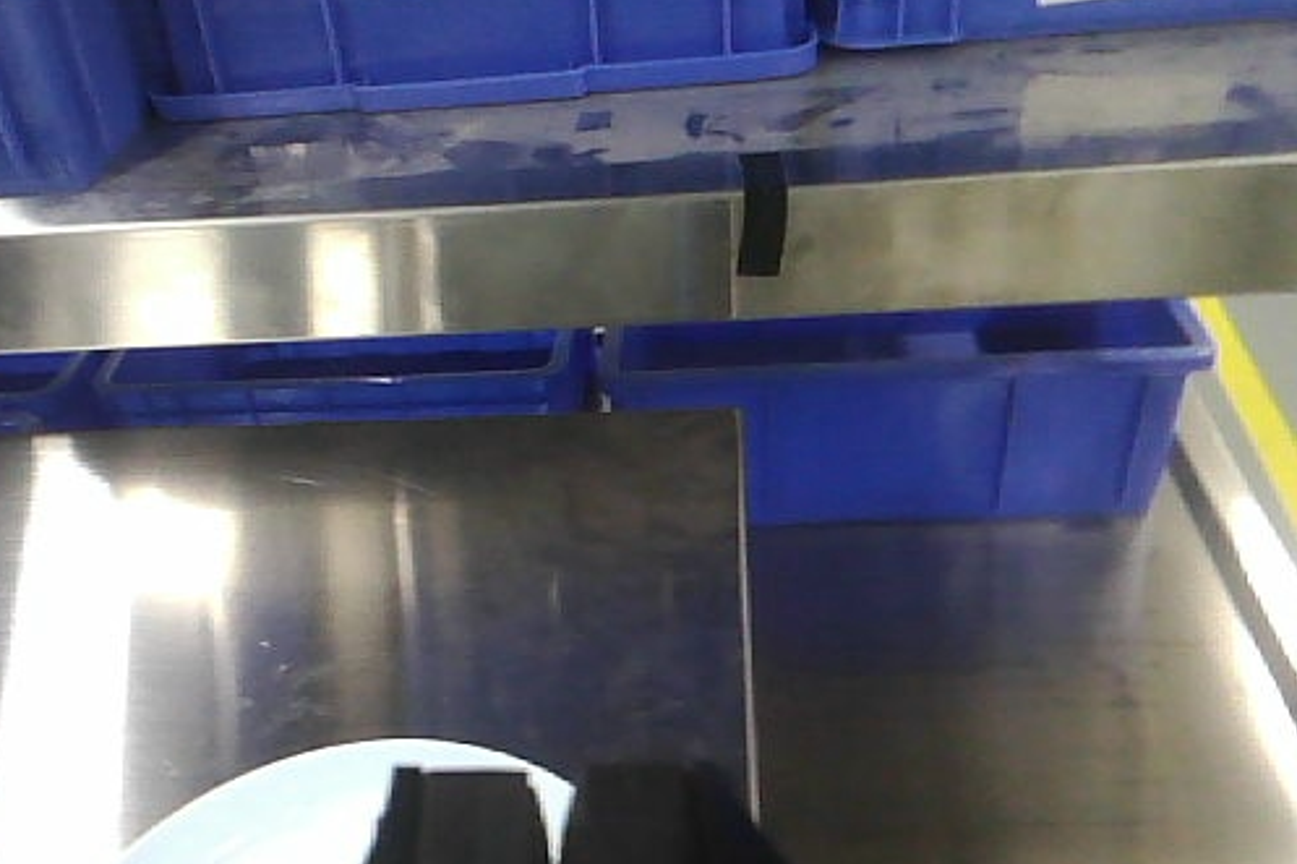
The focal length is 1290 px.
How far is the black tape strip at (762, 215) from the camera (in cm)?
53.9
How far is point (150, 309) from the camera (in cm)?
56.3
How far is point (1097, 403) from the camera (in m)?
1.02
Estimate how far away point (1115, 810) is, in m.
0.85
